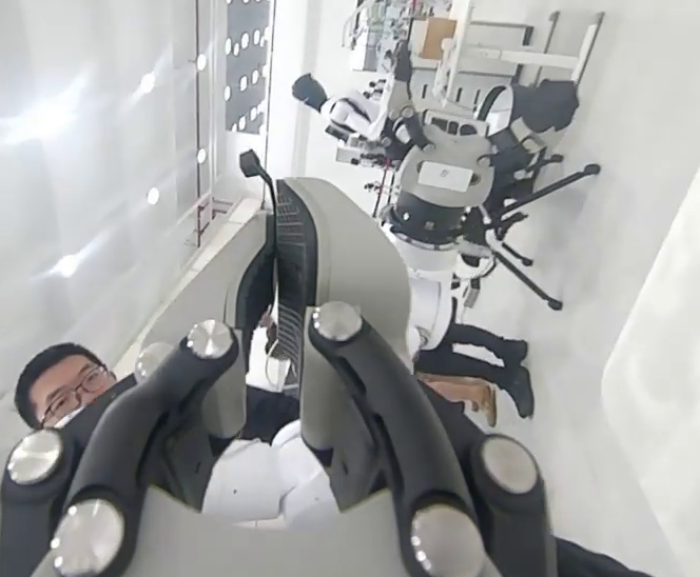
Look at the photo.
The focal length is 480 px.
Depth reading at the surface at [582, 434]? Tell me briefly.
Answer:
217 cm.
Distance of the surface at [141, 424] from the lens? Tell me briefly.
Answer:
About 7 cm.
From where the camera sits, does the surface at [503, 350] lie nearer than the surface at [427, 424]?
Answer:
nope
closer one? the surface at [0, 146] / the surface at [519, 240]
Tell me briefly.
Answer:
the surface at [519, 240]
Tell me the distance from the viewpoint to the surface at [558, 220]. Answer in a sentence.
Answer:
The depth is 256 cm.
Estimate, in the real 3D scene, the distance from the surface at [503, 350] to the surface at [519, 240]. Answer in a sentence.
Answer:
I get 70 cm.
